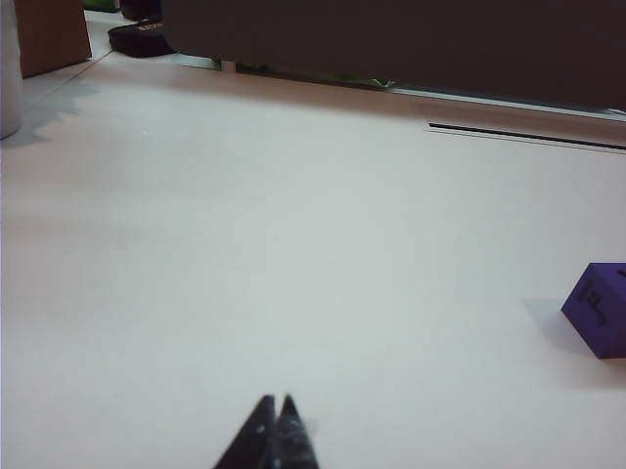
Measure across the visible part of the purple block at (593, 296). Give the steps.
Physical size: about 6.7 cm
Opposite edges: (593, 263), (593, 353)
Size in pixels = 353 - 263 = 90 px
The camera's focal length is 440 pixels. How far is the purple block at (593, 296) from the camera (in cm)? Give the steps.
Distance = focal length * physical size / size in pixels = 440 * 6.7 / 90 = 32.8 cm
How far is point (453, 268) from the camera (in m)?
0.394
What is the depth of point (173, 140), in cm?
52.7
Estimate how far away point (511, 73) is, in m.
0.736
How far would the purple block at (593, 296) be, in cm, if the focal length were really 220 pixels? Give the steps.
Distance = focal length * physical size / size in pixels = 220 * 6.7 / 90 = 16.4 cm
